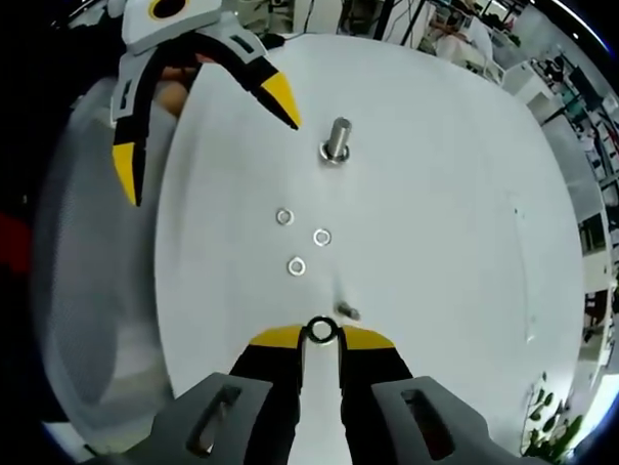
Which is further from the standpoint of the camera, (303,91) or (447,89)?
(447,89)

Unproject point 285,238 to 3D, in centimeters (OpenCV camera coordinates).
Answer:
(-2.5, 0.6, 23.4)

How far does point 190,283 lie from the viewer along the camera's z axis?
0.21m

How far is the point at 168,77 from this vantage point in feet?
1.69

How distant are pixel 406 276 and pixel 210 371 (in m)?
0.25

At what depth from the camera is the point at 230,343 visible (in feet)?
0.66

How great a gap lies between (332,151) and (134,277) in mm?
296

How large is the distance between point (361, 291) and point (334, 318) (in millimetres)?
41

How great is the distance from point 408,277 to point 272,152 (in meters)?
0.23

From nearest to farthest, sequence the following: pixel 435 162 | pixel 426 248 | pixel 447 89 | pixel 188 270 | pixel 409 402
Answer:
pixel 409 402 → pixel 188 270 → pixel 426 248 → pixel 435 162 → pixel 447 89

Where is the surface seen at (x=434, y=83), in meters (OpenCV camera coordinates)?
(0.278, -0.335, 0.341)

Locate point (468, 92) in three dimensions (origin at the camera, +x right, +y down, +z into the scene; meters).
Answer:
(0.405, -0.360, 0.355)

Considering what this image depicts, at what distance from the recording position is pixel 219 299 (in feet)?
0.69

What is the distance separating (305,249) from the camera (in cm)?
23.2

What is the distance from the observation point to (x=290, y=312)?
214 mm

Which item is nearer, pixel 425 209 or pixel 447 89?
pixel 425 209

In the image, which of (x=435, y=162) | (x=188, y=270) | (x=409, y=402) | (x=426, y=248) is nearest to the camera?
(x=409, y=402)

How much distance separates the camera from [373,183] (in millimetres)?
257

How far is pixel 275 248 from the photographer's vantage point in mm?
230

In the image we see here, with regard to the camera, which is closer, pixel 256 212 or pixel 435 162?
pixel 256 212

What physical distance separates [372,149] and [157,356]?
0.41m

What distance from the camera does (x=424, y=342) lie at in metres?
0.21

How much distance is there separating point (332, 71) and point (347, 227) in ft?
0.98
